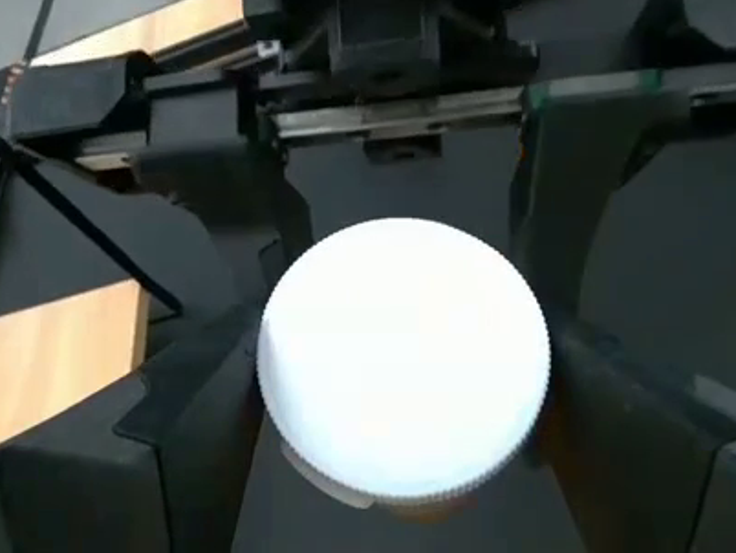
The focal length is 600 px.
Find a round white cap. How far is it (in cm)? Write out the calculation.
Location: (407, 350)
Edges: (259, 363), (548, 363)
Span in the image = 548 - 259 = 289 px
True span ≈ 4.3 cm
Distance from the camera = focal length * true span / span in the image = 600 * 4.3 / 289 = 8.9 cm
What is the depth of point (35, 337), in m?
0.390
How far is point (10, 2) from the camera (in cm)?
293.4
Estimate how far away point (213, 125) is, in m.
0.129
